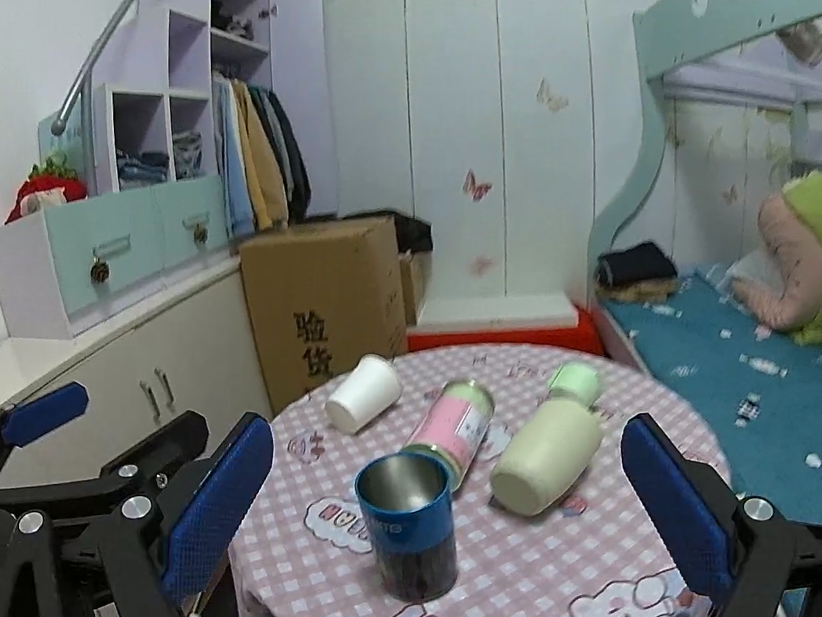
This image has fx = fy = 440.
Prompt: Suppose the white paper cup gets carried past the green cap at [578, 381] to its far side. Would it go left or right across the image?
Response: right

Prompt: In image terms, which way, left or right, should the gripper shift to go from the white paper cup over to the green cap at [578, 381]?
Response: right

